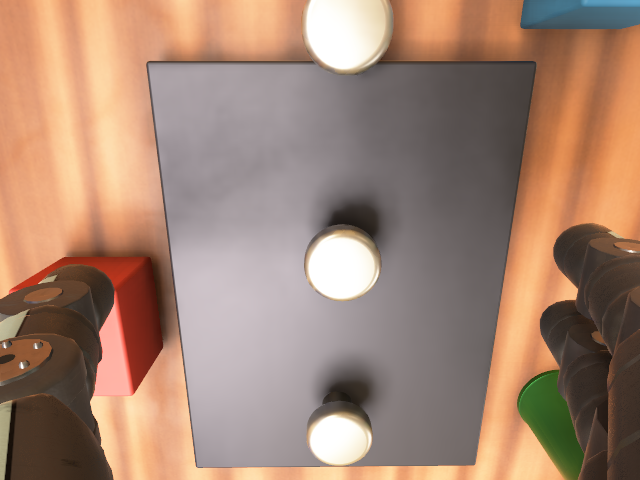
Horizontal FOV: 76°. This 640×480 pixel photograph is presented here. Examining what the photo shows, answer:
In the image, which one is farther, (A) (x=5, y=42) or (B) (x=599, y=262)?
(A) (x=5, y=42)

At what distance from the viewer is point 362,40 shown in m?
0.157

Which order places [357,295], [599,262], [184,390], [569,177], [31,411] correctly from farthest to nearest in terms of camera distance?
[184,390] → [569,177] → [357,295] → [599,262] → [31,411]

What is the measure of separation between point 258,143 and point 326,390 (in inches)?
5.79

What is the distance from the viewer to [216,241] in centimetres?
21.3

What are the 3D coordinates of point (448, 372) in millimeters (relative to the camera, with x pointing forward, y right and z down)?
(240, 75, 78)

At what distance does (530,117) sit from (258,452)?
0.249 metres

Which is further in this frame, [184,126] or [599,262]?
[184,126]

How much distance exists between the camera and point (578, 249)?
0.132 meters

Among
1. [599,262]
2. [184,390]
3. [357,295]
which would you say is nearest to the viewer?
[599,262]

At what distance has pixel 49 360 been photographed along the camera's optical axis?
86 millimetres

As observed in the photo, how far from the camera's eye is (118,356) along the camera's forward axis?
0.199 metres

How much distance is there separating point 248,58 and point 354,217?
0.094 m

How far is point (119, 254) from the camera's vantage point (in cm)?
23.1

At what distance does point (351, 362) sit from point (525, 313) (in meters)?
0.108

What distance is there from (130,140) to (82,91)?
0.031 metres

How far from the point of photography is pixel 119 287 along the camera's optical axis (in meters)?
0.193

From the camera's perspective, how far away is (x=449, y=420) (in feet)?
0.823

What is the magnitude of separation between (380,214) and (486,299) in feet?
0.255

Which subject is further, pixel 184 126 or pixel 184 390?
pixel 184 390

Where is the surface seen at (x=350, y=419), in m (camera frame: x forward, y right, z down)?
(0.213, 0.016, 0.094)

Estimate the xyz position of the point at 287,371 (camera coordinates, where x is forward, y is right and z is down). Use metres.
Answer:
(0.238, -0.019, 0.077)

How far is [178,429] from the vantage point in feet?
0.884
